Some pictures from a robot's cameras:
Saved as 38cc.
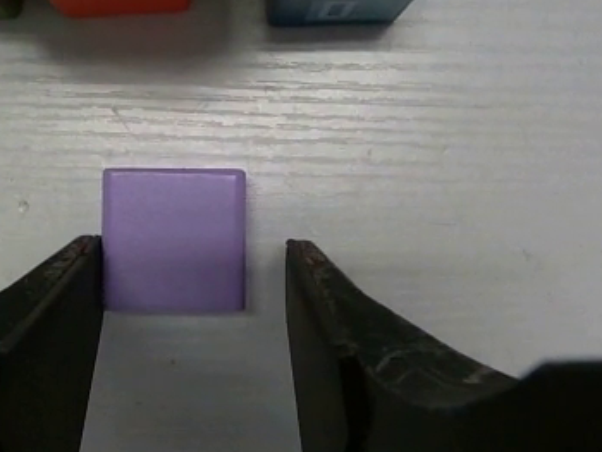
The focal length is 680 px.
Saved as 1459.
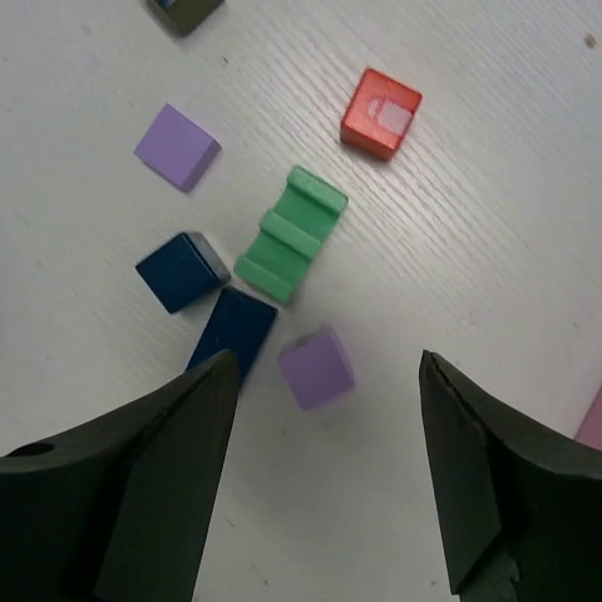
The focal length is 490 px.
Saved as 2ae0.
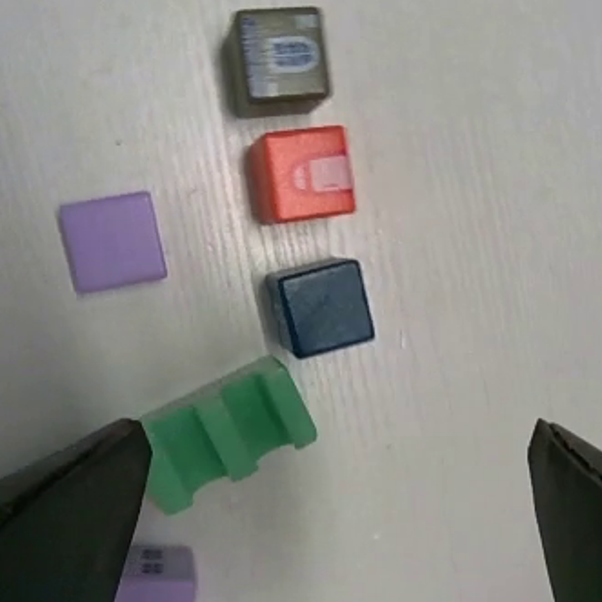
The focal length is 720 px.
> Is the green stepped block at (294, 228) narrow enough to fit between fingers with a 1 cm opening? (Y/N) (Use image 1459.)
N.
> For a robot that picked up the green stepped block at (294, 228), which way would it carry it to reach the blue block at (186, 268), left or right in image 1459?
Left.
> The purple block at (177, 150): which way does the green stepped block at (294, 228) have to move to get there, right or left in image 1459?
Left.
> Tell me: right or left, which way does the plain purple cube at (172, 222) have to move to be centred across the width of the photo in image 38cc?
Right.
